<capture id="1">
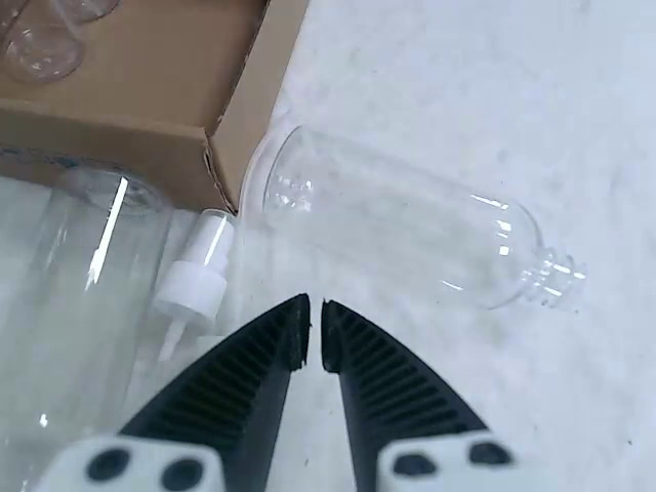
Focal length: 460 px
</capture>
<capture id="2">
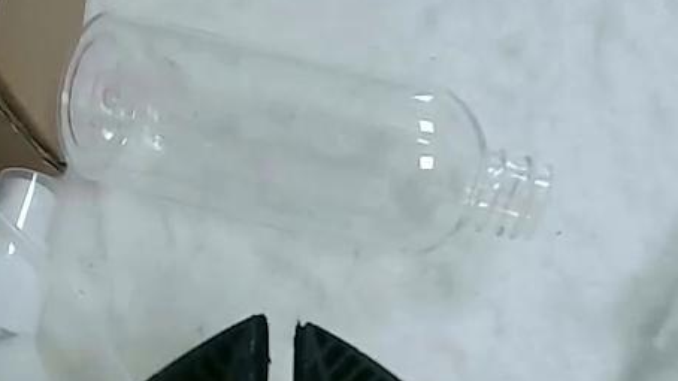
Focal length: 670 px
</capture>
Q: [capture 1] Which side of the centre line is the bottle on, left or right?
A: right
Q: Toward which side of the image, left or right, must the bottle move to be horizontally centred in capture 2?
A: right
